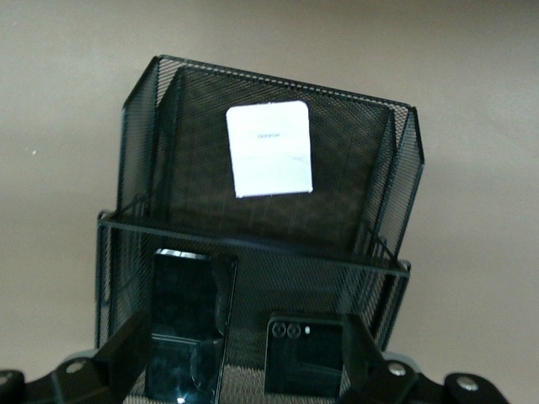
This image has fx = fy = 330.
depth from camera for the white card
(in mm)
295 mm
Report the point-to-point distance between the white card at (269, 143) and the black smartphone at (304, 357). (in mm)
195 mm
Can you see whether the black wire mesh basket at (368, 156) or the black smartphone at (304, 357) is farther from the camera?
The black wire mesh basket
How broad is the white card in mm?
73 mm
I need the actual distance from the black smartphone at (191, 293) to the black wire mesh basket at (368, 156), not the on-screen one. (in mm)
247 mm
